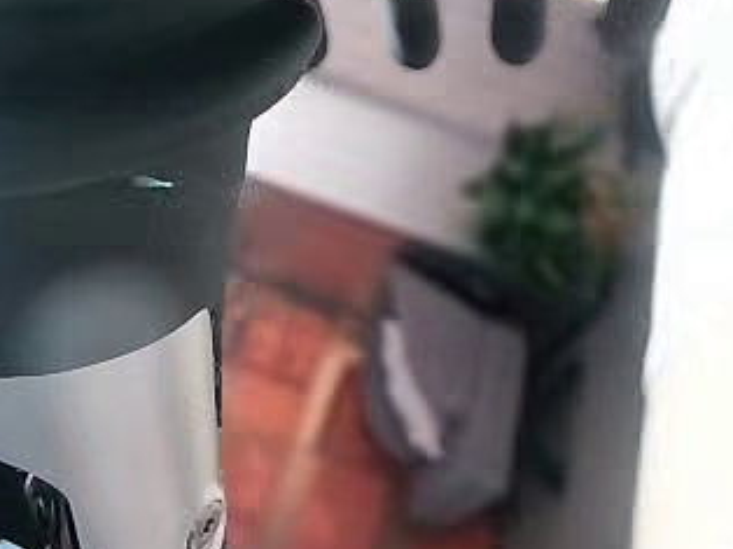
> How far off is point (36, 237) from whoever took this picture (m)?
0.06 m.
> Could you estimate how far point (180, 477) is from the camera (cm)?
8 cm.
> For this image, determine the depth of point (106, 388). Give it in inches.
3 in.
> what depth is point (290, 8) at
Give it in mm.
67 mm.
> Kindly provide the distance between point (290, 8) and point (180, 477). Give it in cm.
5 cm.
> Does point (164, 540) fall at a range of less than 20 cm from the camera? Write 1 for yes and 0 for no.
1
